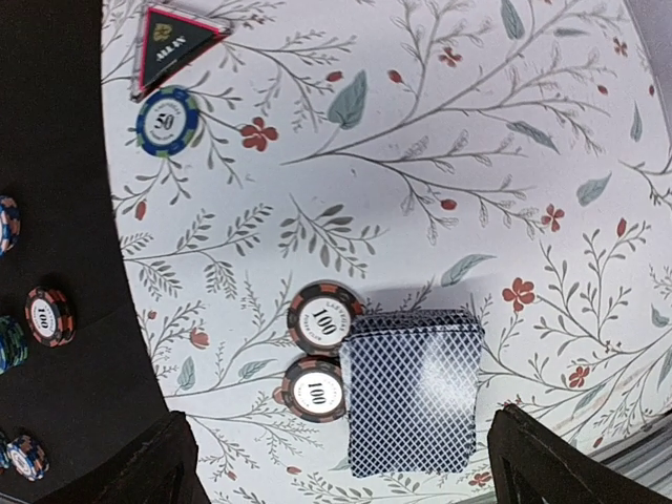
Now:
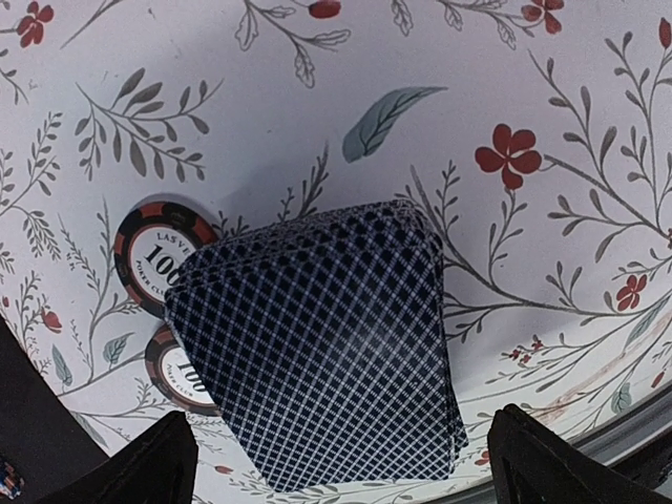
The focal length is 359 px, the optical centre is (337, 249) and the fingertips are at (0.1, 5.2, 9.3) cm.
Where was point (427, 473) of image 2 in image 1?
[451, 466]
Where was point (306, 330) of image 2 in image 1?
[409, 373]
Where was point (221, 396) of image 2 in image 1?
[352, 405]
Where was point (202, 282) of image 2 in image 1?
[372, 335]
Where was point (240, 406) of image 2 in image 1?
[359, 413]
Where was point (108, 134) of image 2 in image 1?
[308, 235]
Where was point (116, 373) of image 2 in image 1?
[243, 385]
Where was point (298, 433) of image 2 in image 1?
[385, 431]
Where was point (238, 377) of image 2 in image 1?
[366, 395]
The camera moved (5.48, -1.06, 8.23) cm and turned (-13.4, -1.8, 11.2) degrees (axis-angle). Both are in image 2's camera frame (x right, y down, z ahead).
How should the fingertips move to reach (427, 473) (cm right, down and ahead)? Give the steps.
Match in image 1: (451, 466)
Lens distortion: too large to triangulate
Estimated depth ≈ 9.8 cm
Right of the camera ≈ 2.9 cm
Down from the camera ≈ 7.2 cm
Offset = (right, down, depth) − fingertips = (2.9, 7.2, 9.8) − (0.1, 5.2, 9.3) = (2.8, 2.0, 0.5) cm
Would closing now pinch that exact spot? no
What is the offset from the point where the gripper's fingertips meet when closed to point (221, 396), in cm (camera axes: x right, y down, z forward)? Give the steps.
Match in image 1: (352, 405)
Lens distortion: too large to triangulate
Estimated depth ≈ 8.7 cm
Right of the camera ≈ -3.1 cm
Down from the camera ≈ 3.9 cm
Offset = (right, down, depth) − fingertips = (-3.1, 3.9, 8.7) − (0.1, 5.2, 9.3) = (-3.2, -1.3, -0.6) cm
Would closing now pinch that exact spot? maybe
